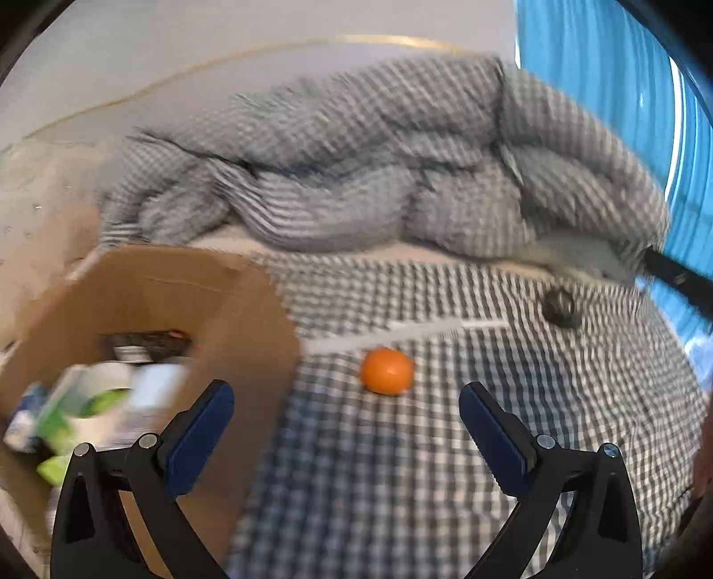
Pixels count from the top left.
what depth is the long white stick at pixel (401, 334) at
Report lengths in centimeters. 32.9 cm
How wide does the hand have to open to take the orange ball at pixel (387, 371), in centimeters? 5.5 cm
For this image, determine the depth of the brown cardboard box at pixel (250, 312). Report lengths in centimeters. 18.8 cm
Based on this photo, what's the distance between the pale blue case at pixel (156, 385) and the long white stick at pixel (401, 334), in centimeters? 26.9 cm
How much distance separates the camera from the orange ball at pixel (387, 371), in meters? 0.261 m
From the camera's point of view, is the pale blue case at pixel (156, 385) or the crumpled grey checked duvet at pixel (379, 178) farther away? the crumpled grey checked duvet
